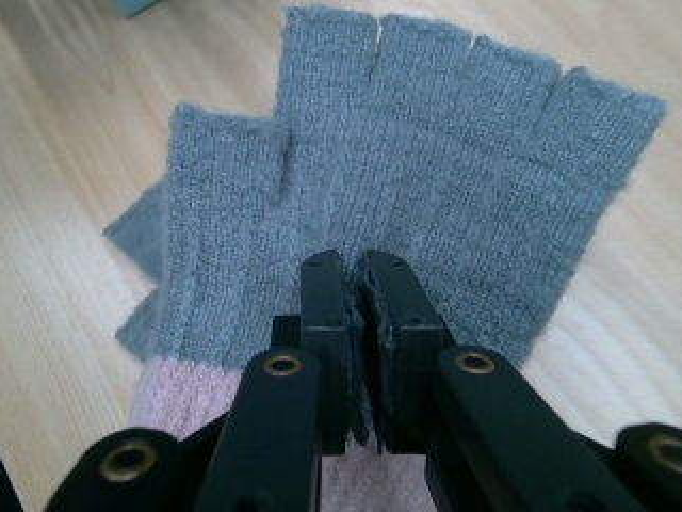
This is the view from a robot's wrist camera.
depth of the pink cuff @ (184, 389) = 93mm
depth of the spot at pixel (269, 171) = 96mm
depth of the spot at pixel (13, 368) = 198mm
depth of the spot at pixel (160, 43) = 237mm
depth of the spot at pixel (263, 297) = 95mm
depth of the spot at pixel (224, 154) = 95mm
